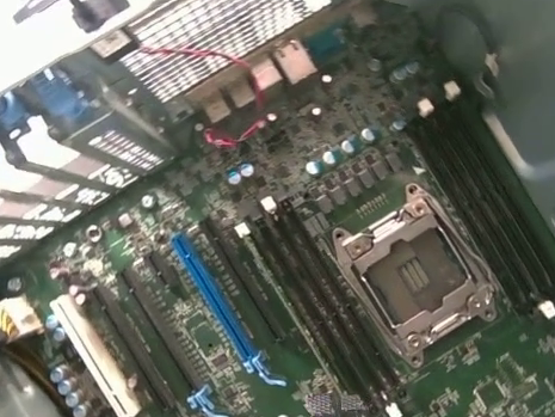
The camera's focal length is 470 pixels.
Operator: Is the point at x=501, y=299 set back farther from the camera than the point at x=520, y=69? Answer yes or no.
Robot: yes
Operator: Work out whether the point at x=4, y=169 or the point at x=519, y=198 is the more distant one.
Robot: the point at x=519, y=198
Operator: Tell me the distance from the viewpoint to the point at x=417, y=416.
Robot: ~290 millimetres
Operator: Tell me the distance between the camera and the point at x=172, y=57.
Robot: ~234 millimetres
